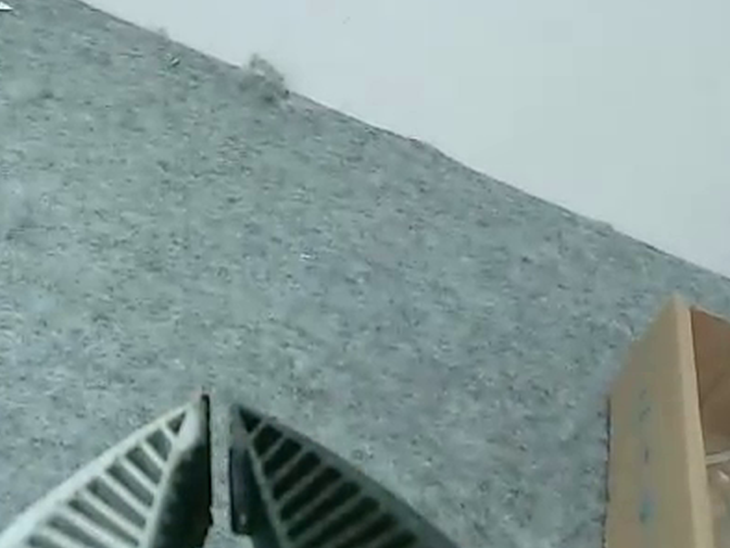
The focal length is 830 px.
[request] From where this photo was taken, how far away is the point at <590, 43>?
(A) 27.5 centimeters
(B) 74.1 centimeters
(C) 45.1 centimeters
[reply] C
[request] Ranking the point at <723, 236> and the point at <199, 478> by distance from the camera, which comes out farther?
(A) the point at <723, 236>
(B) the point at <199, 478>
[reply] A
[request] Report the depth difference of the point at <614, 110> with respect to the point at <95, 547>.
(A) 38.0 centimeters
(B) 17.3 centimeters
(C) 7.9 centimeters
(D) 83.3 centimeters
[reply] A
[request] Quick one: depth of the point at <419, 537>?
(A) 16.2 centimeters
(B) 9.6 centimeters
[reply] B
